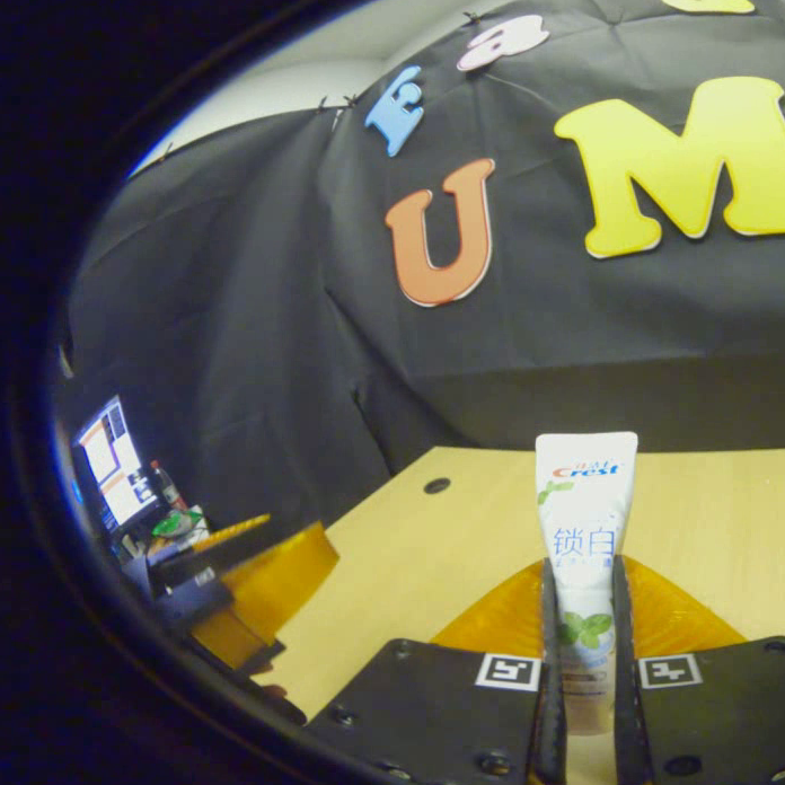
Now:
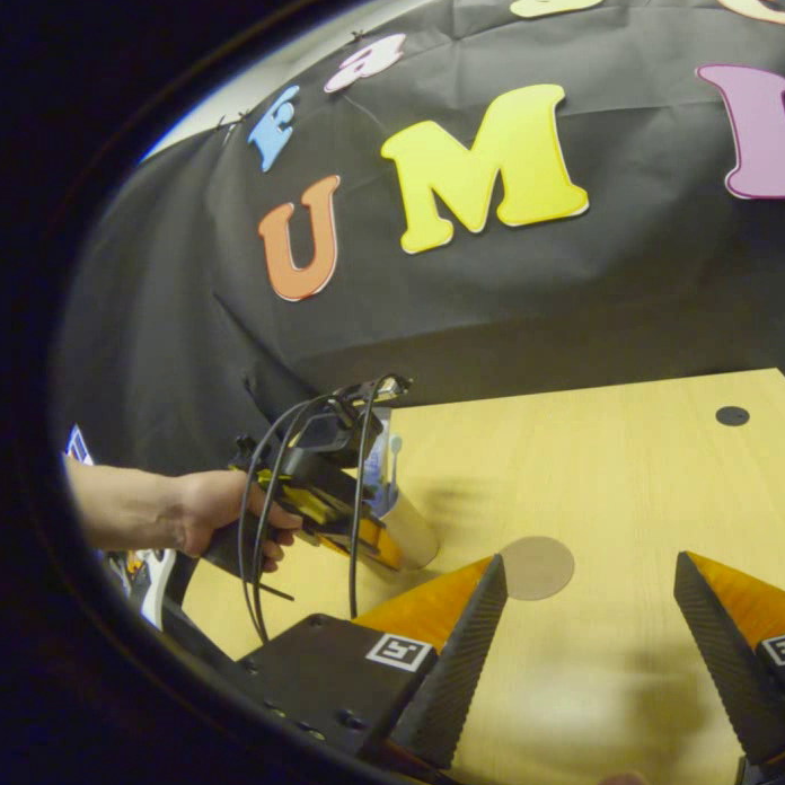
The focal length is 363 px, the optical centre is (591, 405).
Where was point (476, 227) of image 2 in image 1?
[695, 231]
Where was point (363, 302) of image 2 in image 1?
[526, 315]
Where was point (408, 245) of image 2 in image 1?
[596, 247]
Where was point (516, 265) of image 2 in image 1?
[744, 286]
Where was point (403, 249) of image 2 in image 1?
[587, 252]
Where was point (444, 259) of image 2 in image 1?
[645, 271]
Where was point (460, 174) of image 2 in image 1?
[671, 163]
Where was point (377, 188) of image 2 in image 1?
[547, 176]
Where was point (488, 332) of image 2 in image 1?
[707, 368]
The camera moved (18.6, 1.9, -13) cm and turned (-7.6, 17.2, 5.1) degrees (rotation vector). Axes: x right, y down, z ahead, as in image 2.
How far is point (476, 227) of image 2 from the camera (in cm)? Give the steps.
Match in image 1: (695, 231)
Lens distortion: too large to triangulate
Depth by eye ≈ 54.2 cm
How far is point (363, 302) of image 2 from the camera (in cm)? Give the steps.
Match in image 1: (526, 315)
Lens distortion: too large to triangulate
Depth by eye ≈ 61.7 cm
